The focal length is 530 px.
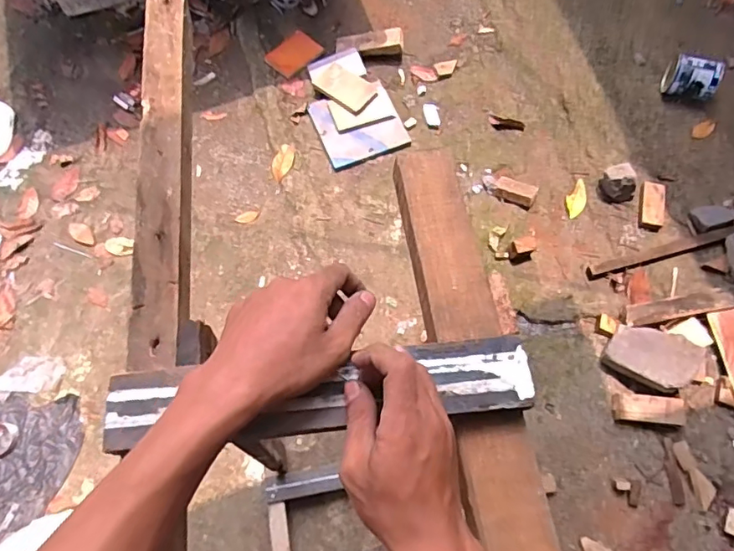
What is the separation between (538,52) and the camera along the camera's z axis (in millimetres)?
1688

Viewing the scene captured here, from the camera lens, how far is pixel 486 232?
149.2 centimetres

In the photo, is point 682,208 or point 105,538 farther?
point 682,208

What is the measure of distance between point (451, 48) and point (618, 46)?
1.693 feet

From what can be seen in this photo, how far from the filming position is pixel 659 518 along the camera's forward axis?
1.23 meters

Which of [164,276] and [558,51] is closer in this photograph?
[164,276]

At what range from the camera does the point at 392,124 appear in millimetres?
1620

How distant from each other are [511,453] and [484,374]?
66 mm

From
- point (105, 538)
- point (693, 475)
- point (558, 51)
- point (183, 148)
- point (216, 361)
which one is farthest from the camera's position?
point (558, 51)

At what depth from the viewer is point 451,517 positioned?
33.6 cm

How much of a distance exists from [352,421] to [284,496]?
3.114 ft

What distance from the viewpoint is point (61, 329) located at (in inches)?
58.35

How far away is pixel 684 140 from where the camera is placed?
1.55m

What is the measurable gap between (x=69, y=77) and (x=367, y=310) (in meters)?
1.82

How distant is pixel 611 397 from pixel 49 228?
1.61 meters

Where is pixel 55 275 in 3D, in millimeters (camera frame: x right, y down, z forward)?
(-886, -1, 1519)

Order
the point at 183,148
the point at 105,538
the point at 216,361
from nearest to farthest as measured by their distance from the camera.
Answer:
the point at 105,538 < the point at 216,361 < the point at 183,148

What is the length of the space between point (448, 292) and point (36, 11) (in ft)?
6.85

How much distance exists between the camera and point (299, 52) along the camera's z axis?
1.74 meters

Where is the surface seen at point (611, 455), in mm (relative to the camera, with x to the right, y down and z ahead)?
(583, 428, 1272)

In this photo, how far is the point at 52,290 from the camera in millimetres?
1501

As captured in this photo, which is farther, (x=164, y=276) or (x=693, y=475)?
(x=693, y=475)

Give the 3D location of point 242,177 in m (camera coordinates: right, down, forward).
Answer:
(-0.377, -0.295, 1.613)
